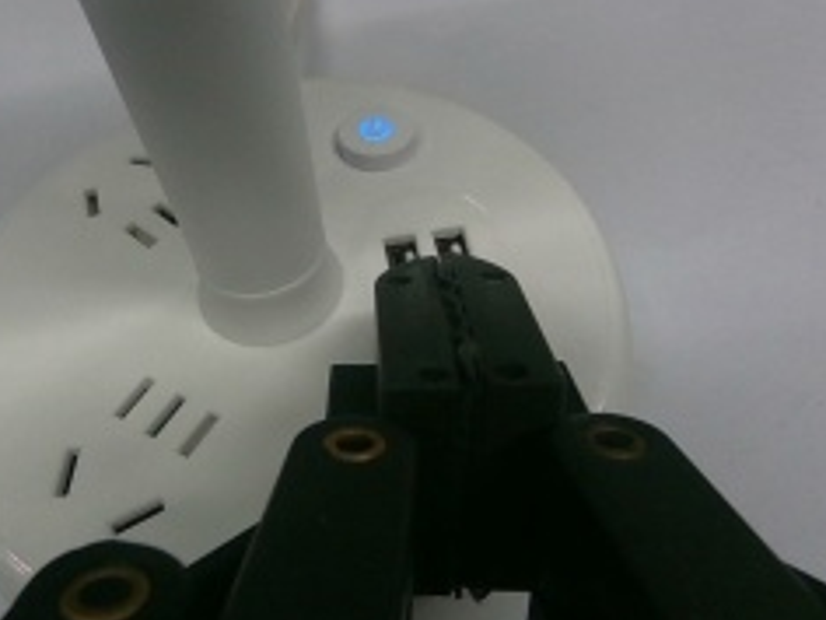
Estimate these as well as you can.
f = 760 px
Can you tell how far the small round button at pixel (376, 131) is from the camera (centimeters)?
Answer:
The camera is 14.7 centimeters from the small round button at pixel (376, 131).
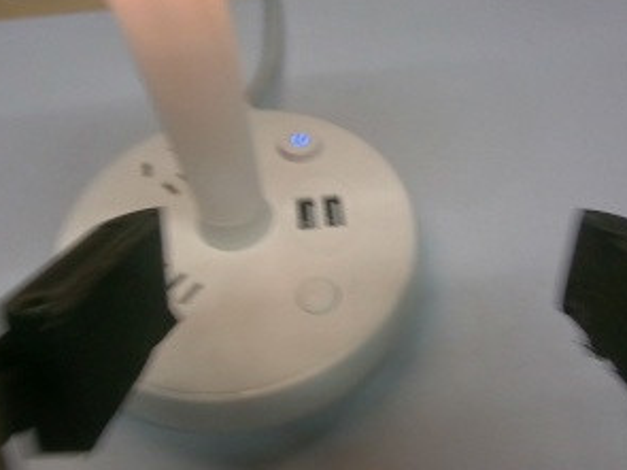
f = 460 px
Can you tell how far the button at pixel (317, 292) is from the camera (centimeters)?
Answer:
The camera is 13.3 centimeters from the button at pixel (317, 292).
